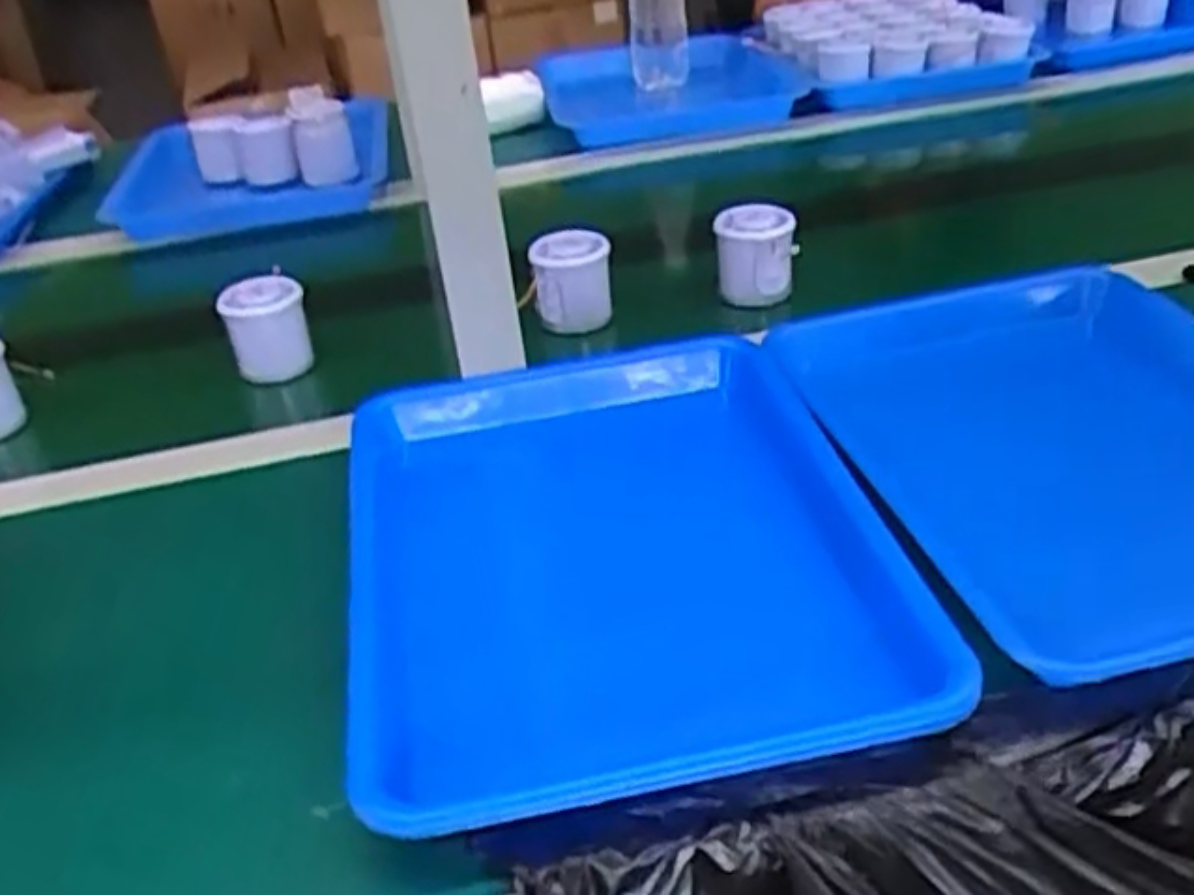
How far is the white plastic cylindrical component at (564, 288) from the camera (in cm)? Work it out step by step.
Opposite edges: (569, 228), (569, 335)
Physical size ≈ 7.7 cm
Apparent size = 335 - 228 = 107 px
Focal length ≈ 1140 px
Distance from the camera = focal length * physical size / apparent size = 1140 * 7.7 / 107 = 82.0 cm
